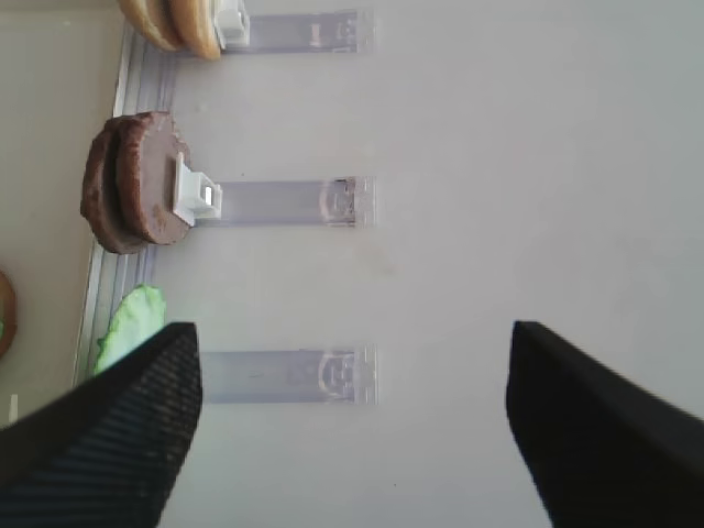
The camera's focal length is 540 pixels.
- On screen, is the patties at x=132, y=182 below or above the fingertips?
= above
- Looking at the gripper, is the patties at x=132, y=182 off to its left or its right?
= left
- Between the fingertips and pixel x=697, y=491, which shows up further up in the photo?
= the fingertips
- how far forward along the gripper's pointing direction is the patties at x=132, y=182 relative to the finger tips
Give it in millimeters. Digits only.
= 204
